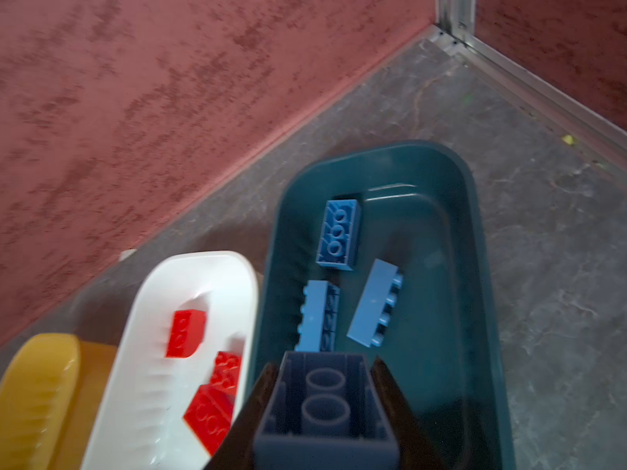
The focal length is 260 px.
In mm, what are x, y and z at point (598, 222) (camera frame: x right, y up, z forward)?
(214, 9, 193)

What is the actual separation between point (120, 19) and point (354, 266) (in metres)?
0.32

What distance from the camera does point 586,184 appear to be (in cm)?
20.4

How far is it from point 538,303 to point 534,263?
0.094 feet

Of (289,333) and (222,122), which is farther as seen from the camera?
(222,122)

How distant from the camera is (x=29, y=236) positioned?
396 mm

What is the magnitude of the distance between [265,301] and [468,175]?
0.581 feet

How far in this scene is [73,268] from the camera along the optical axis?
476 millimetres

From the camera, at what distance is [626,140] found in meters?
0.24

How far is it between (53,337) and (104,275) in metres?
0.14

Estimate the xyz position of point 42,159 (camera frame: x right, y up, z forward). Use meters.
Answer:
(-0.325, 0.085, 0.322)

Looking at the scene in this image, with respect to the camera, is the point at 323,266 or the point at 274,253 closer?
the point at 274,253

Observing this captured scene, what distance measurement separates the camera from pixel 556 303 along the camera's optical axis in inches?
7.42

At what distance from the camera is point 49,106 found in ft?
0.93

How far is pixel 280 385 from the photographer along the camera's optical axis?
0.08m

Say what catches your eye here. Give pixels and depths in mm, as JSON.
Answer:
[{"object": "light blue brick", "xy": [326, 406], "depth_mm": 74}]

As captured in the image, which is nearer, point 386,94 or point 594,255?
point 594,255

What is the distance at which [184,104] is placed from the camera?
33.0cm
